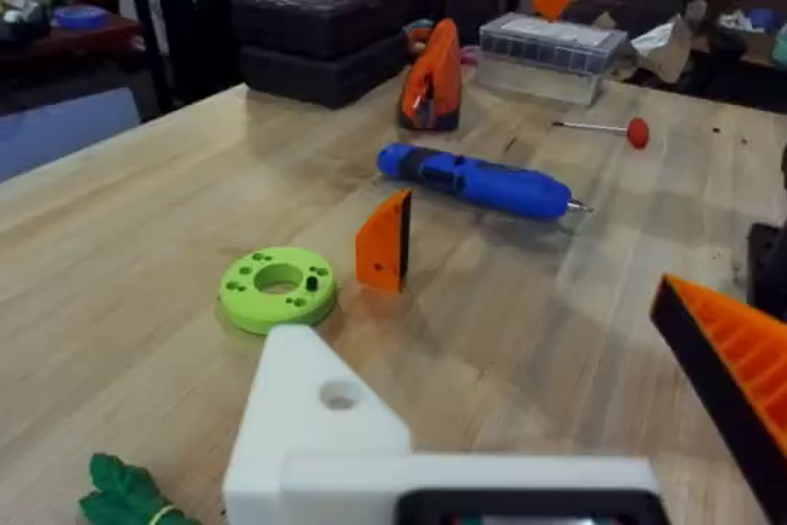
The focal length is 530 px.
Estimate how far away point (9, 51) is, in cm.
118.9
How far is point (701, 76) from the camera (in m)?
1.321
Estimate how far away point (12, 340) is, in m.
0.376
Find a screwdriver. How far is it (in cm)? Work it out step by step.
Position in the image: (475, 181)
Opposite edges: (377, 160), (587, 207)
Apparent size = √((587 - 377)² + (207 - 160)²) = 215 px
Actual size ≈ 22.2 cm
Distance from the camera = focal length · actual size / apparent size = 530 · 22.2 / 215 = 54.7 cm
